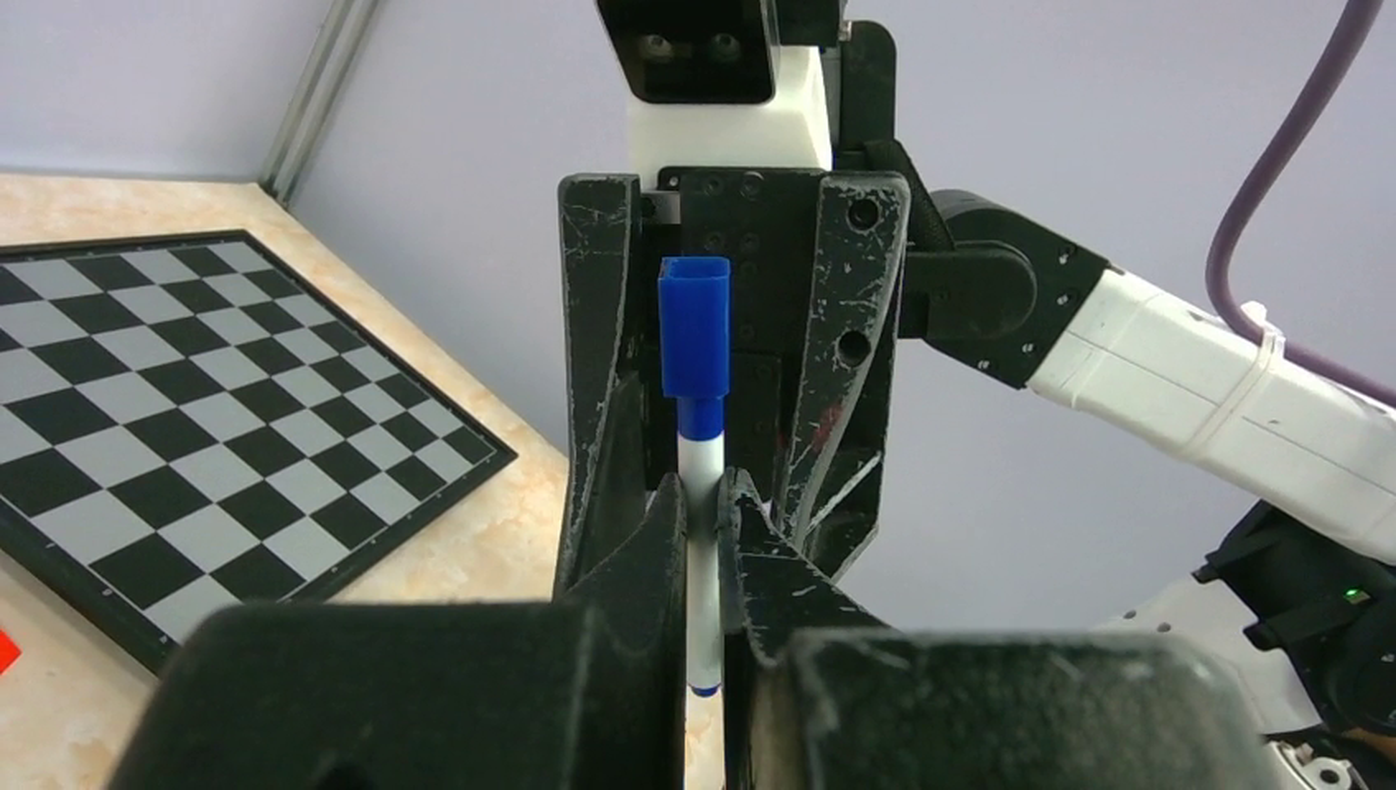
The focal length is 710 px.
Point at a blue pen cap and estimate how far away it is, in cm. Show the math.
Position in the image: (695, 278)
Edges: (694, 257), (694, 397)
Size in pixels = 397 - 257 = 140 px
Actual size ≈ 2.5 cm
Depth = focal length × actual size / size in pixels = 710 × 2.5 / 140 = 12.7 cm
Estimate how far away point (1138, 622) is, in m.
0.37
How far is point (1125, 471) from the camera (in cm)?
62.6
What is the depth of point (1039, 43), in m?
0.58
